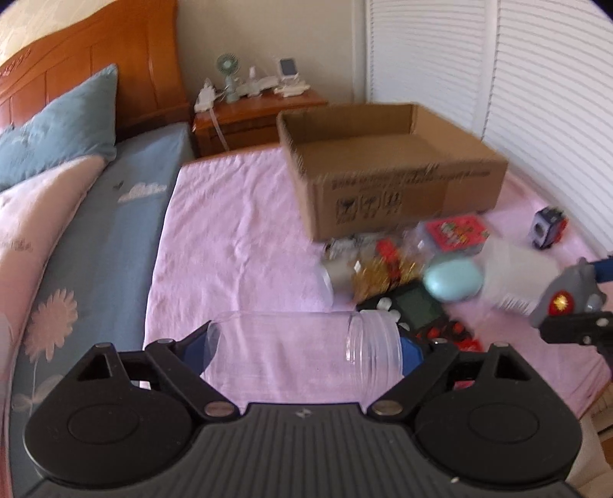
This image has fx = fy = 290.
Measured from the camera, the farther of the spot at (404, 359) and the spot at (416, 83) is the spot at (416, 83).
In this photo, of the spot at (440, 167) and the spot at (310, 131), the more distant one is the spot at (310, 131).
Seen from the camera, the spot at (407, 282) lies at a depth of 24.1 cm.
The camera is separated from the spot at (453, 364) by 7.9 cm.
The depth of the spot at (148, 239) is 46.2 cm.
